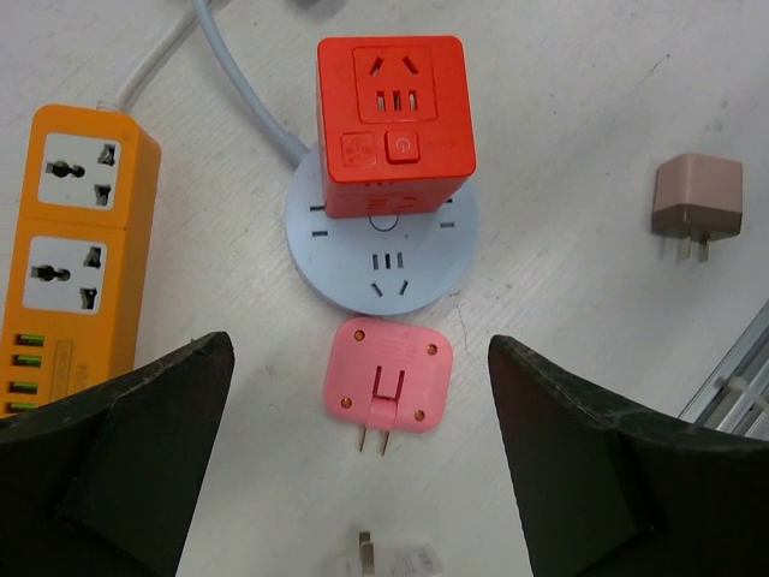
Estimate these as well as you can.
Counting pixel rows from the top of the image, which of the orange power strip or the pink plug has the lower row index?
Answer: The orange power strip.
If this photo were rotated 90 degrees counterclockwise, would the orange power strip be below or above the round blue socket hub?
Answer: Below.
After turning this image 90 degrees to the right, is the orange power strip in the bottom or top half?
Answer: Top.
